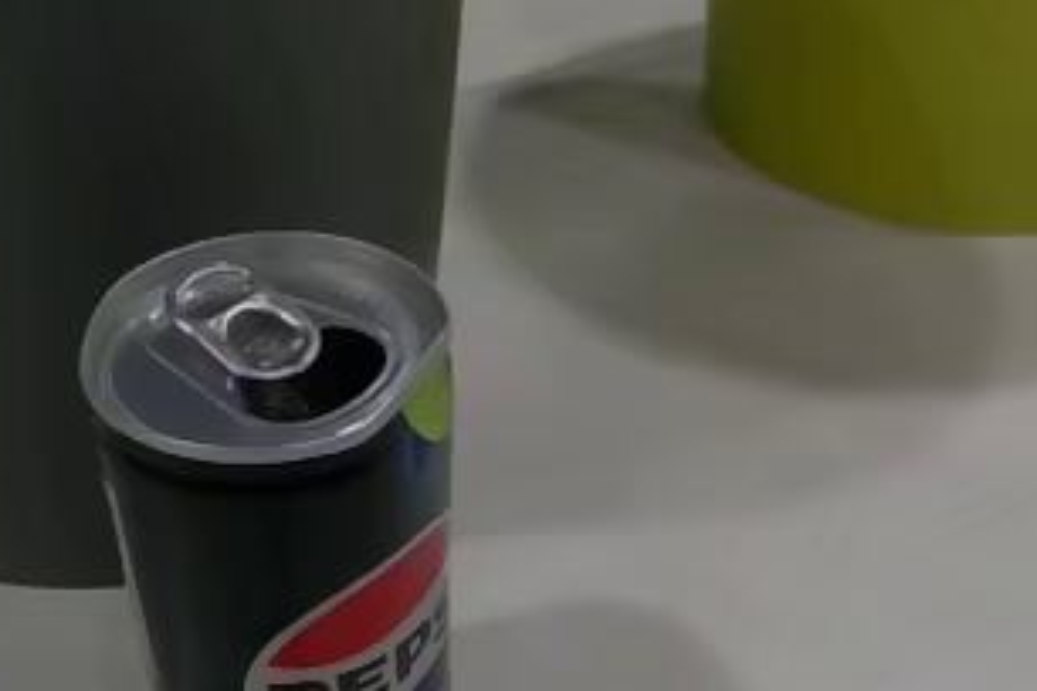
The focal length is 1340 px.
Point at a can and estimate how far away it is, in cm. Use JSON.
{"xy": [279, 465], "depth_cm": 17.3}
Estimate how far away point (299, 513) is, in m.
0.178
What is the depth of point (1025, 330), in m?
0.353
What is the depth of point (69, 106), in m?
0.213
